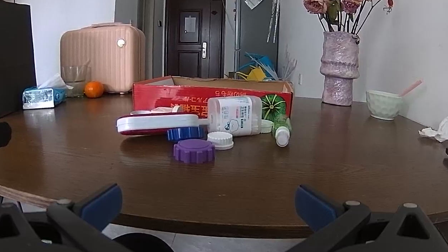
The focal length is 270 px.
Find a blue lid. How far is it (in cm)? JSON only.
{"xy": [185, 133], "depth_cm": 37.9}
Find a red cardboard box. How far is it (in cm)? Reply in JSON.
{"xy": [151, 94], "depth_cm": 52.0}
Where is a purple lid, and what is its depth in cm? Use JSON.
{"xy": [193, 151], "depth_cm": 32.7}
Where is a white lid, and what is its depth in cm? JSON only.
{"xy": [220, 141], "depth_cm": 37.8}
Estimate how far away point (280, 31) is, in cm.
307.0
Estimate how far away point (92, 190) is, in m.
0.25
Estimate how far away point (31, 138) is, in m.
0.39
